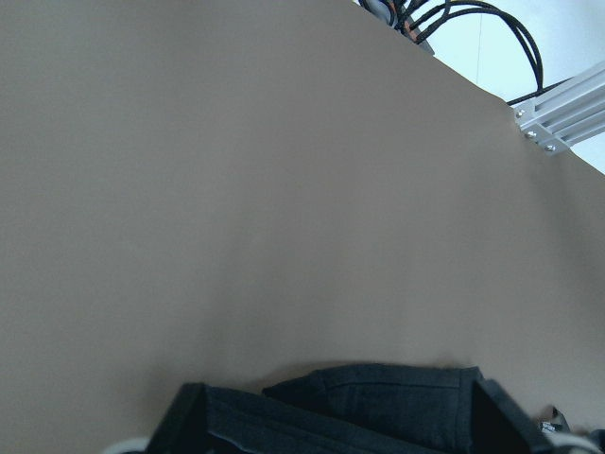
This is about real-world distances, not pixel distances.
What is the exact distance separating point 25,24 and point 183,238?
6.11 inches

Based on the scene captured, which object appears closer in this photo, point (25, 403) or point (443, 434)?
point (25, 403)

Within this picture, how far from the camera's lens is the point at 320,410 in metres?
0.273

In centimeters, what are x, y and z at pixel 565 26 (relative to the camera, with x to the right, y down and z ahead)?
(45.8, -35.4, 76.3)

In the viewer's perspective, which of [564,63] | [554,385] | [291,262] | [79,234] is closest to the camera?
[79,234]

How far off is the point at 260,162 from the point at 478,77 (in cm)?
41.8

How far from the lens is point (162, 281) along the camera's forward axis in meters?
0.251

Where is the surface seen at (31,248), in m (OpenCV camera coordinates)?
(-0.138, 0.010, 0.224)

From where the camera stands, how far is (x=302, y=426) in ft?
0.837

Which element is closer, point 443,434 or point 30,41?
point 30,41

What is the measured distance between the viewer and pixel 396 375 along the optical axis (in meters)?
0.307

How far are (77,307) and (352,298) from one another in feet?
0.573

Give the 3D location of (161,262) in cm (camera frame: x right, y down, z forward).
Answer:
(-8.2, 1.9, 25.4)

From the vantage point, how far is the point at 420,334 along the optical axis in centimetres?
33.2

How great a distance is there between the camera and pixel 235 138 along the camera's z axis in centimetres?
30.6

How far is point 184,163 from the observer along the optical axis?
0.281 metres

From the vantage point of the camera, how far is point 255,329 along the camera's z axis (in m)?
0.269

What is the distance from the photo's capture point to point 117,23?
0.283m

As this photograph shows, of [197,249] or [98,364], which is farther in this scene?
[197,249]

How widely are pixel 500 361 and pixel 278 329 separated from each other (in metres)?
0.204

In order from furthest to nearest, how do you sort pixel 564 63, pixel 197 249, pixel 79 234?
pixel 564 63
pixel 197 249
pixel 79 234

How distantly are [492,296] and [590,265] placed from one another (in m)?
0.178

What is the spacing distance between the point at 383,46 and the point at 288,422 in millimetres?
331
